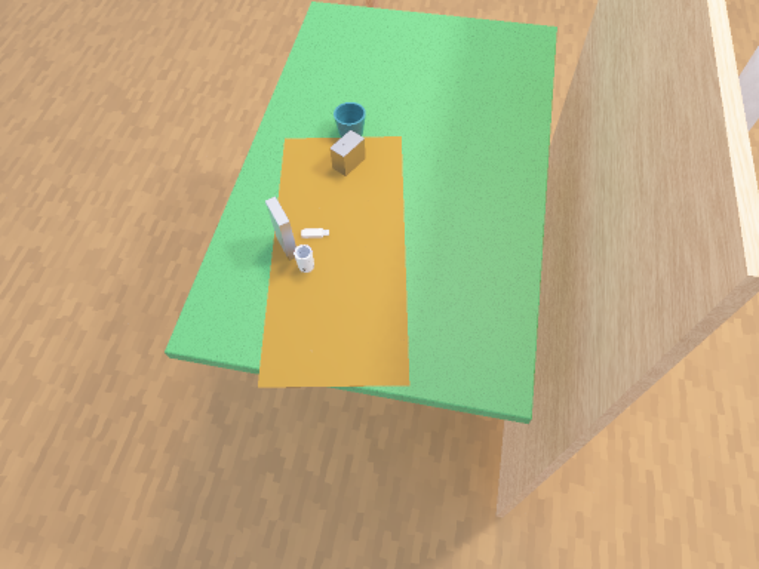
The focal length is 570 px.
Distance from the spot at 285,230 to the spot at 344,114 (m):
0.37
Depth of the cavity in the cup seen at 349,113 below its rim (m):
0.05
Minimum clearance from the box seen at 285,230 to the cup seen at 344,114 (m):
0.26
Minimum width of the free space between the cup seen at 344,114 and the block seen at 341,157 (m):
0.02
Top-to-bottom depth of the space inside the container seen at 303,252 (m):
0.04
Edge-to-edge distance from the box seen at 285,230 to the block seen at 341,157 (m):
0.18
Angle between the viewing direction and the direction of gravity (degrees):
30
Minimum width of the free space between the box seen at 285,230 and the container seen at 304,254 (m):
0.01
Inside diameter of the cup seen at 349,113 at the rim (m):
0.06
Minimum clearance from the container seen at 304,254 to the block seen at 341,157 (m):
0.21
